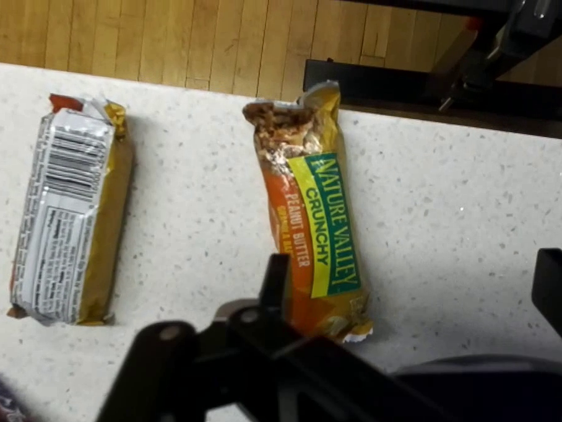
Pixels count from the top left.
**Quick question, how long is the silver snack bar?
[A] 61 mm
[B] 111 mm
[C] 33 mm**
B

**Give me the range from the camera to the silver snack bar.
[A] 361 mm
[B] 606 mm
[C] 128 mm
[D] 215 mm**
D

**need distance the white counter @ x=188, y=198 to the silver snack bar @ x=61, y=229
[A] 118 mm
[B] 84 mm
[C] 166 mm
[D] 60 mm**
D

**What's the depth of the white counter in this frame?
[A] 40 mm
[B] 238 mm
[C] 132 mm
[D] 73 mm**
B

